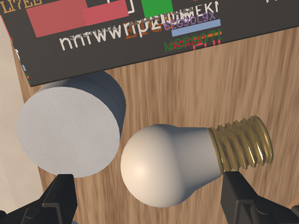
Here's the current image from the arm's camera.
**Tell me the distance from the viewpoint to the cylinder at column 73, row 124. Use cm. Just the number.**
11.7

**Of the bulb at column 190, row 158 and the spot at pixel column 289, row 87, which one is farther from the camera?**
spot at pixel column 289, row 87

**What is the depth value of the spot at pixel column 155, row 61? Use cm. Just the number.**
14.3

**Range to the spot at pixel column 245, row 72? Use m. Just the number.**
0.146

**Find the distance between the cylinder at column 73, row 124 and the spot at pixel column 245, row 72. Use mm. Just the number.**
93

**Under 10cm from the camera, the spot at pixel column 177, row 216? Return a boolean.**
false

